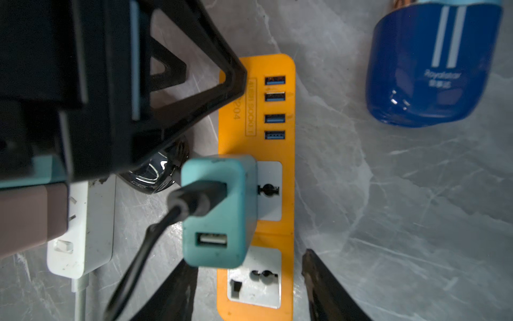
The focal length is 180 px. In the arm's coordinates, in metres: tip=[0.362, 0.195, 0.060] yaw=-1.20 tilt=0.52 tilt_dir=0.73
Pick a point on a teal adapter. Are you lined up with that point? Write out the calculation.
Teal adapter: at (218, 234)
Where the gripper would land: (257, 245)
Offset right in the image ≈ -0.011 m
Offset up in the image ≈ 0.019 m
Image right, in the arm's axes = (cos(yaw), sin(yaw)) = (cos(-1.20), sin(-1.20)) = (0.362, -0.932)
Image up, in the arm's axes = (-sin(yaw), cos(yaw)) = (0.932, 0.362)
Move = offset right · image right + offset up · image up = -0.011 · (0.362, -0.932) + 0.019 · (0.932, 0.362) = (0.014, 0.017) m
Target = tip + move = (0.362, 0.195) + (0.014, 0.017) = (0.376, 0.212) m
Length of the move = √(0.014² + 0.017²) = 0.022 m
Lined up (within 0.02 m)? 0.022 ≥ 0.02, so no
